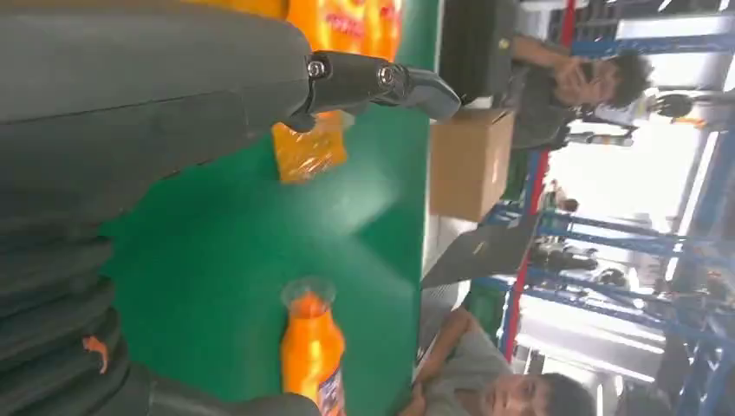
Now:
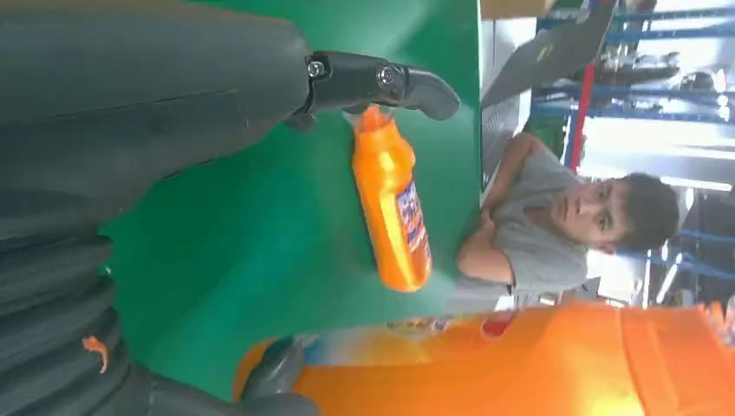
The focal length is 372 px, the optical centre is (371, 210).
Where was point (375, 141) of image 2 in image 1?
[308, 329]
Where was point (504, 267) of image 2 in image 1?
out of view
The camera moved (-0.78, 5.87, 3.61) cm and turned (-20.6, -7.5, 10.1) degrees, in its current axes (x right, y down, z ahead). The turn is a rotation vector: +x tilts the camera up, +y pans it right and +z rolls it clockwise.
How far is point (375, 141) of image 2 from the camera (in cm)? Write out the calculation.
In image 1: (308, 329)
Lens distortion: small
With the camera's turn undone = (308, 329) rotated by (20.6, 7.5, -10.1) degrees = (368, 196)
Parallax in y = 196 - 141 = 55 px
Pixels from centre = 196 - 210 = -14 px
Depth = (focal length · move down - pixels from centre · move ahead) / parallax = (372 · 5.87 - (-14) · 3.61) / 55 = (2183.64 - (-50.54)) / 55 = 2234.18 / 55 = 40.6 cm
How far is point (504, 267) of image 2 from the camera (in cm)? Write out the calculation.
In image 1: out of view, so can't triangulate
Depth ≈ 85.6 cm
